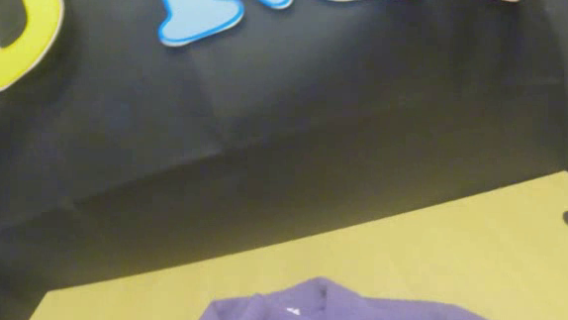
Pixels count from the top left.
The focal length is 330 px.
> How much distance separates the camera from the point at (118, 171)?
approx. 16.9 in
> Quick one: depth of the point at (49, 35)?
approx. 14.1 in
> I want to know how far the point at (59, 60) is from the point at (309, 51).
approx. 13.8 in
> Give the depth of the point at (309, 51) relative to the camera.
approx. 15.1 in
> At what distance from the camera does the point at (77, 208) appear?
approx. 17.4 in
